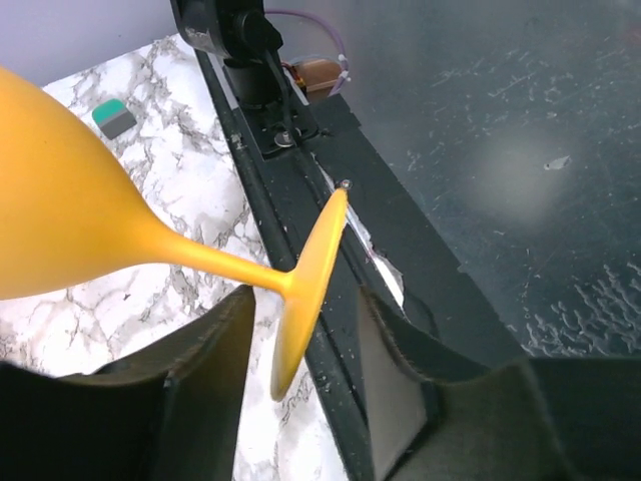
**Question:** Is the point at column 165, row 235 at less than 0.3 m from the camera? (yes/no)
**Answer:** yes

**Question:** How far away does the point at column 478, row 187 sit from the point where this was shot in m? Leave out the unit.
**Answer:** 0.366

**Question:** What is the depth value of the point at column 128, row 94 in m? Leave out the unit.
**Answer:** 0.559

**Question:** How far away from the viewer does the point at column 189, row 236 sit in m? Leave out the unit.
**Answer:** 0.398

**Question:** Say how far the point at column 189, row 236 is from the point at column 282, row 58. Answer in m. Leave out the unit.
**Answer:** 0.292

